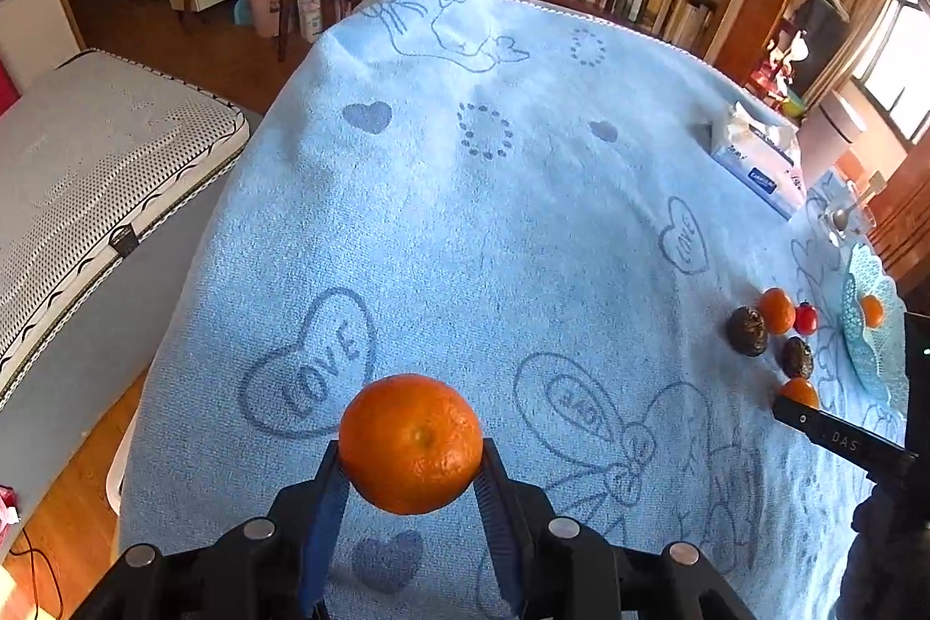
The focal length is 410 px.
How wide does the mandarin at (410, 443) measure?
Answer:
4.0 cm
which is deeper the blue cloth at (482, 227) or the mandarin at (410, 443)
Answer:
The blue cloth
